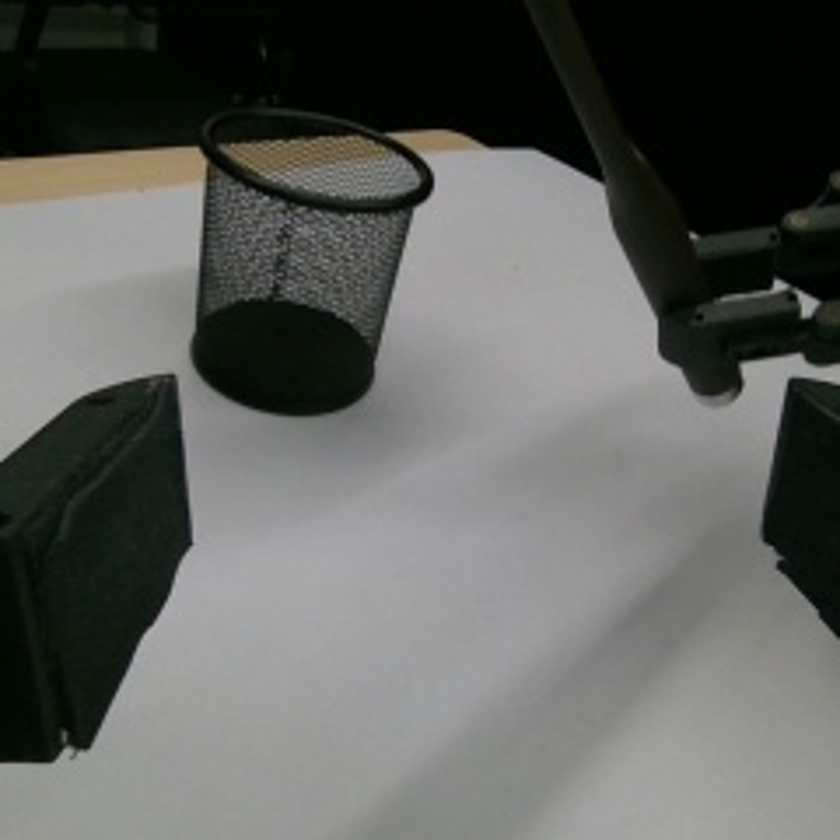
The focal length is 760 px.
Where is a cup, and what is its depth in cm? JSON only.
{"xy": [288, 351], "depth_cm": 30.4}
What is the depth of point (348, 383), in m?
0.328
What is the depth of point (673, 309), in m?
0.234
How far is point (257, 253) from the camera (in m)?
0.279
